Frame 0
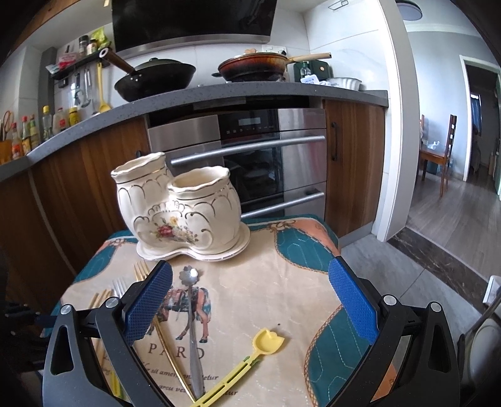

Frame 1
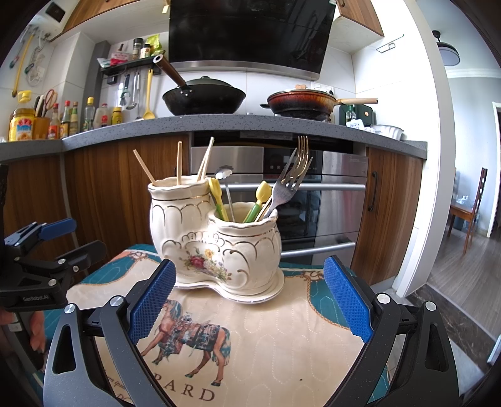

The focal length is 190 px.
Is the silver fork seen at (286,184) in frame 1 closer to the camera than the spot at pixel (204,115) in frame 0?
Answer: yes
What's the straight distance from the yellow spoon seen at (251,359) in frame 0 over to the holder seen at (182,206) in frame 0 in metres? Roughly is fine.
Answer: approx. 0.18 m
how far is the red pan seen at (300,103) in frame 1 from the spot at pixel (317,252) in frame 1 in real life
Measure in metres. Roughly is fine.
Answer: approx. 0.58 m
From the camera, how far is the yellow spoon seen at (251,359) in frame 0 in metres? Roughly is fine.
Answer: approx. 0.13 m
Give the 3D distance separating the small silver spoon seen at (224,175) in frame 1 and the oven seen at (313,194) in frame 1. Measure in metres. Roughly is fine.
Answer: approx. 0.39 m
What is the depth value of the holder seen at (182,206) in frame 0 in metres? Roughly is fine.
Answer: approx. 0.21 m
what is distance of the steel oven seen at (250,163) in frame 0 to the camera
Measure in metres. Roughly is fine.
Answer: approx. 0.59 m
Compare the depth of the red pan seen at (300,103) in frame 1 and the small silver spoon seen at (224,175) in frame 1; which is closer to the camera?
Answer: the small silver spoon
